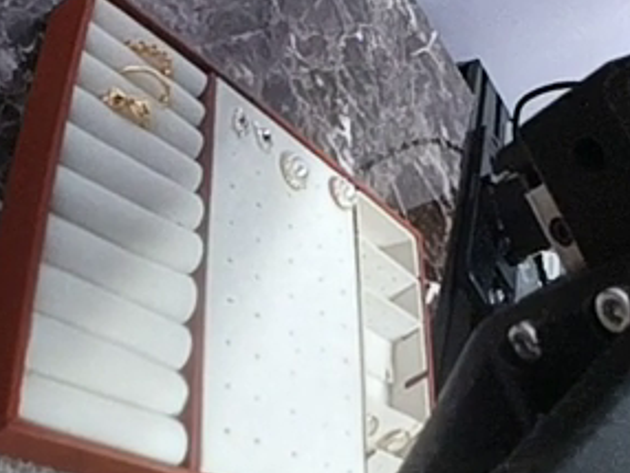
### Distance between the spot at pixel (267, 313) and the spot at pixel (243, 368) please
I need it in centimetres.
2.7

### is the spot at pixel (80, 137) behind the spot at pixel (569, 300) depth-wise
yep

### From where the camera sits, does the spot at pixel (340, 31) lie nearer than the spot at pixel (267, 313)?
nope

### What is the depth value of the spot at pixel (320, 84) in centimetres?
40.0

### Estimate the real-world distance between the spot at pixel (144, 282) and the spot at pixel (320, 84). I need it in centimetres.
21.8

### I want to know how far the spot at pixel (340, 31) is from the spot at pixel (569, 300). I need it in centimetres.
36.1

### depth of the spot at pixel (243, 368)
I need it in centimetres.
23.2

### Let me know the depth of the spot at pixel (144, 282). I need it in centimetres.
21.0

